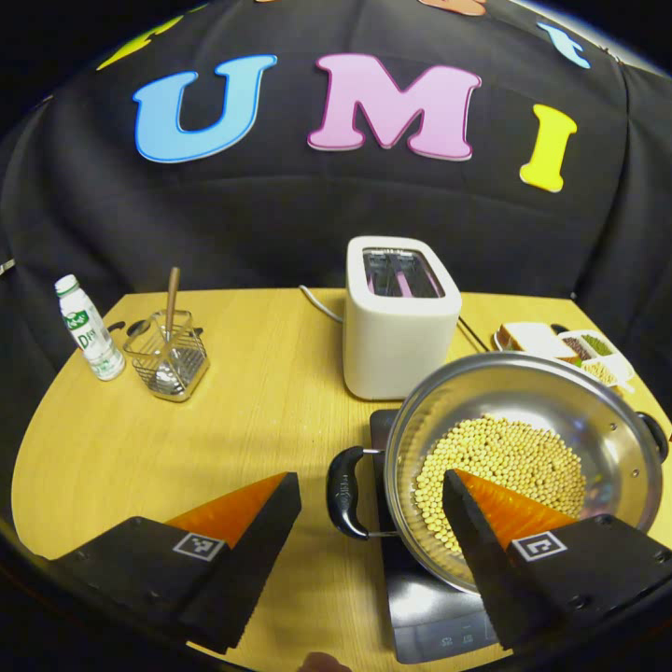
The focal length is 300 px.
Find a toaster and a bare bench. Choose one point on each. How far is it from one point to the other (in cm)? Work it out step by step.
Toaster: at (399, 317), depth ~ 29.0 cm
Bare bench: at (147, 448), depth ~ 24.3 cm
Difference across the image ~ 32.1 cm
Depth difference = 29.0 - 24.3 = 4.7 cm
Total distance = sqrt(difference across the image**2 + depth difference**2) = sqrt(32.1**2 + 4.7**2) = 32.4 cm
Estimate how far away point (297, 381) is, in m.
0.379
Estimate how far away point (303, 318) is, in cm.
49.9
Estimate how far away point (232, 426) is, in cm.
30.3
